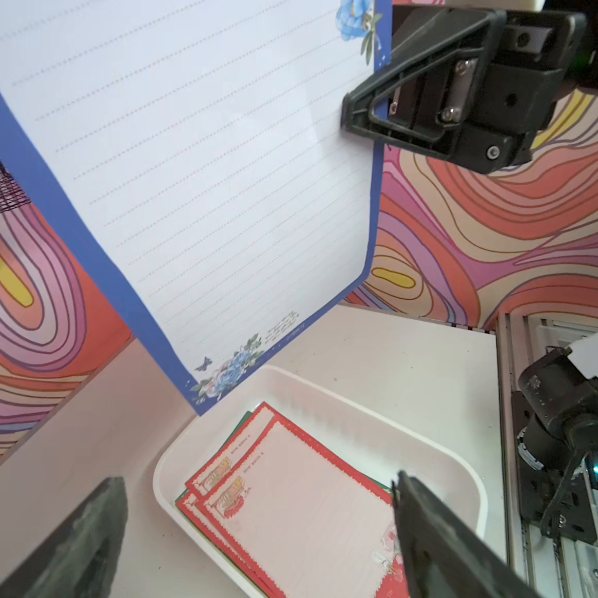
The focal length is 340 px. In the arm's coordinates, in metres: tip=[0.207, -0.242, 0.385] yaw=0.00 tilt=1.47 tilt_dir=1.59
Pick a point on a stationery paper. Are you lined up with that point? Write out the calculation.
Stationery paper: at (154, 114)
Going straight down, the gripper lands: below the picture
Gap right in the picture ≈ -0.030 m
Gap up in the picture ≈ 0.093 m
Picture right, in the arm's axes = (cos(yaw), sin(yaw)) = (cos(0.00), sin(0.00)) = (1.000, 0.000)
Picture up, in the arm's axes = (-sin(yaw), cos(yaw)) = (0.000, 1.000)
Move = gap right * picture right + gap up * picture up = -0.030 * (1.000, 0.000) + 0.093 * (0.000, 1.000) = (-0.030, 0.093) m
New position = tip + move = (0.207, -0.242) + (-0.030, 0.093) = (0.177, -0.149) m
Length of the move = sqrt((-0.030)^2 + 0.093^2) = 0.098 m
Lined up (within 0.02 m)? 0.098 >= 0.02, so no
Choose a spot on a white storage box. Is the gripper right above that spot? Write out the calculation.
White storage box: at (377, 445)
Going straight down, the gripper lands: below the picture
Gap right in the picture ≈ 0.128 m
Gap up in the picture ≈ 0.250 m
Picture right, in the arm's axes = (cos(yaw), sin(yaw)) = (cos(0.00), sin(0.00)) = (1.000, 0.000)
Picture up, in the arm's axes = (-sin(yaw), cos(yaw)) = (0.000, 1.000)
Move = gap right * picture right + gap up * picture up = 0.128 * (1.000, 0.000) + 0.250 * (0.000, 1.000) = (0.128, 0.250) m
New position = tip + move = (0.207, -0.242) + (0.128, 0.250) = (0.335, 0.008) m
Length of the move = sqrt(0.128^2 + 0.250^2) = 0.281 m
Lined up (within 0.02 m)? 0.281 >= 0.02, so no
